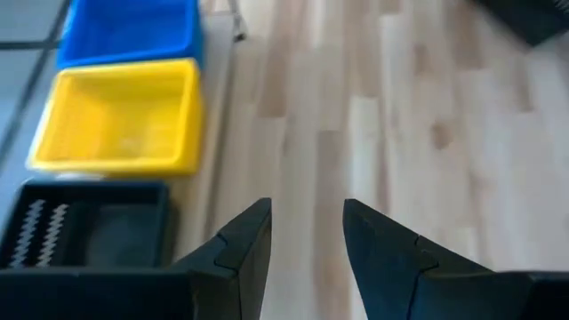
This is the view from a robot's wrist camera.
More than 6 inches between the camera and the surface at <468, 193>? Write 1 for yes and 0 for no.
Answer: 1
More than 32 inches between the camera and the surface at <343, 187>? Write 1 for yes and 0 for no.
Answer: 0
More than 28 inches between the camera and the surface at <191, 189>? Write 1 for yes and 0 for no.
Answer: 0
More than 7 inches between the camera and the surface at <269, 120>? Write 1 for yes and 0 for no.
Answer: 1
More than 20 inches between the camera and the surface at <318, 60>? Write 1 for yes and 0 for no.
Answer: 0
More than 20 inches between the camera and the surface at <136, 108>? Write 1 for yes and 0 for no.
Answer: 0
